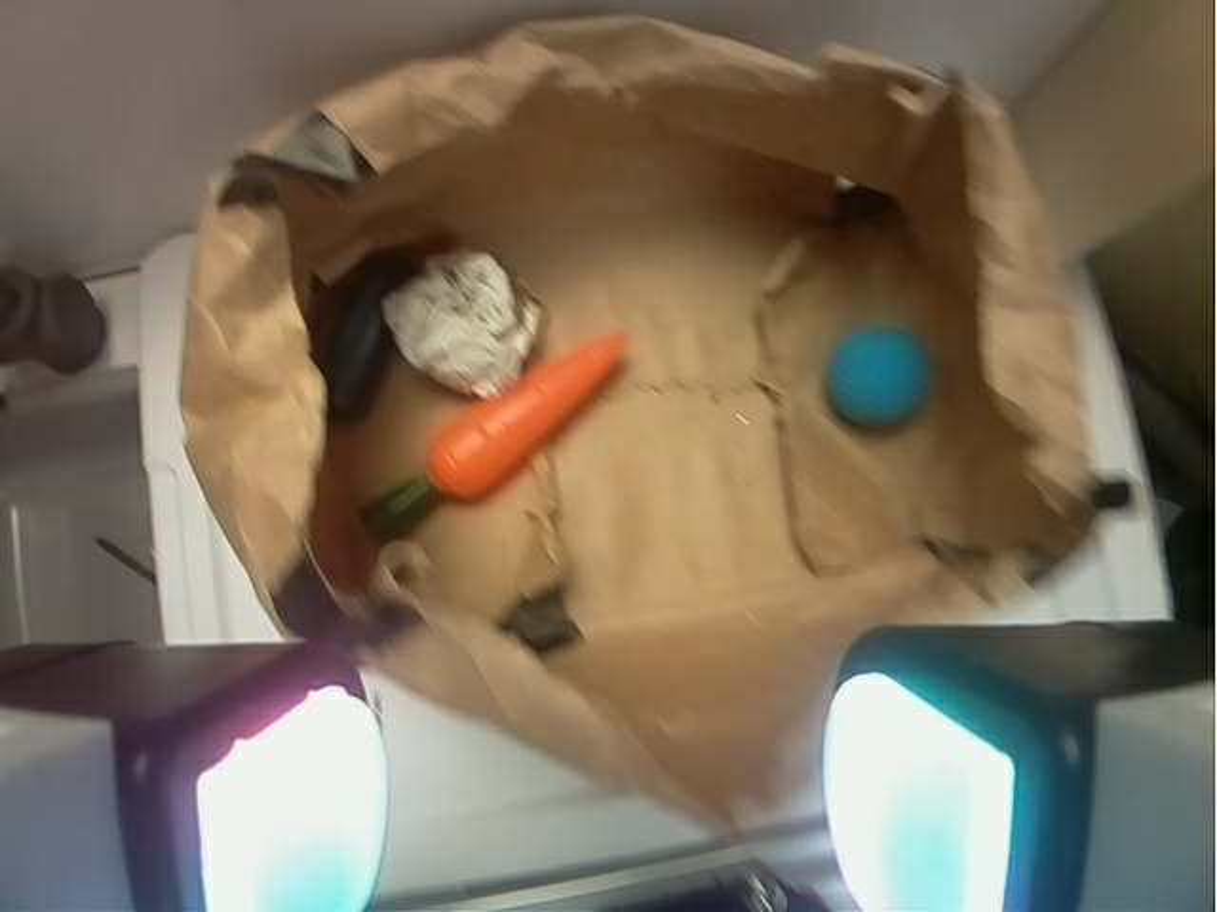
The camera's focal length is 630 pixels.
> Along the camera's left-right direction, which way would the orange toy carrot have to move to get closer to the blue ball: left or right?
right
> If the image were cropped to keep only x < width / 2, would the blue ball be cut out?
yes
